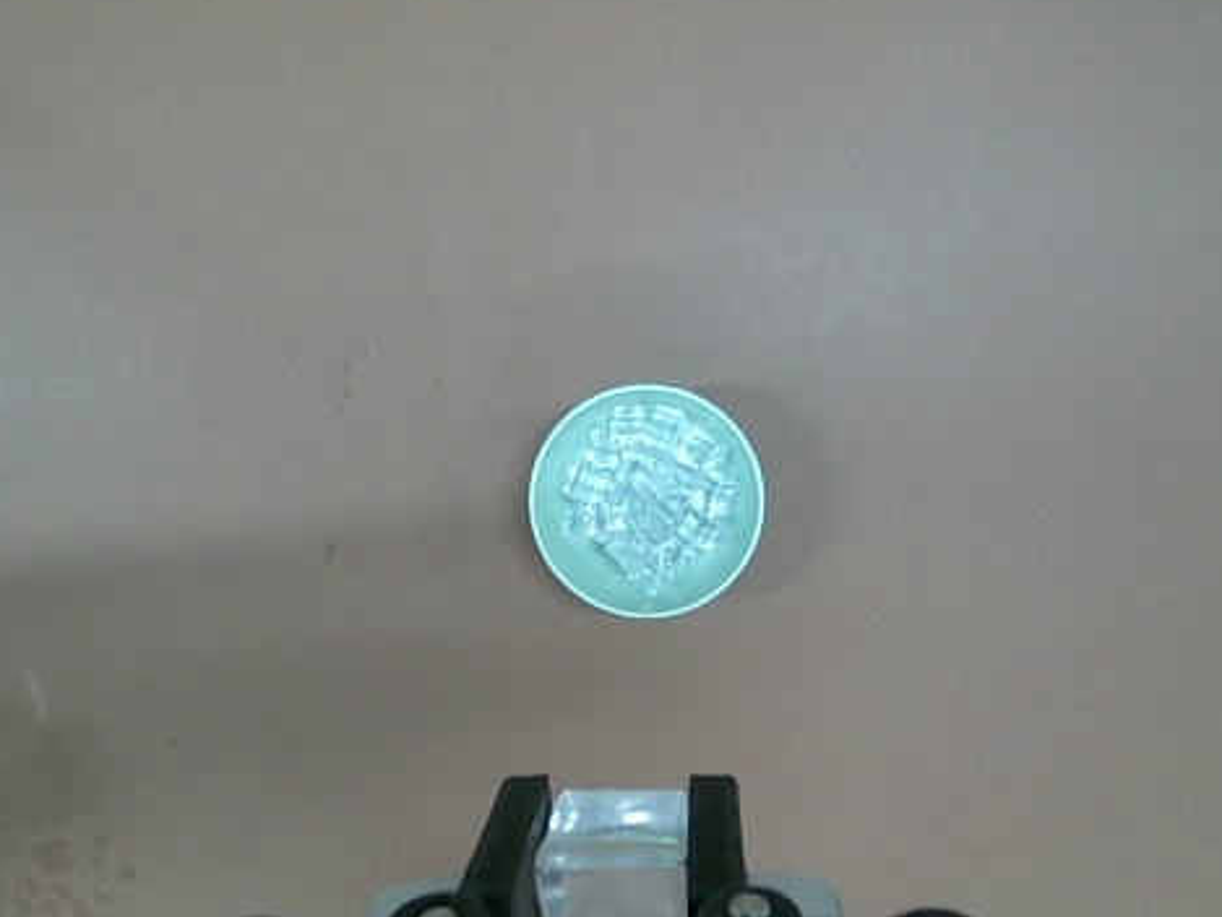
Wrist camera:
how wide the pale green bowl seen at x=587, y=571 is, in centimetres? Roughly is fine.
14 centimetres
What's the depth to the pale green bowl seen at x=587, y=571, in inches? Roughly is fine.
23 inches
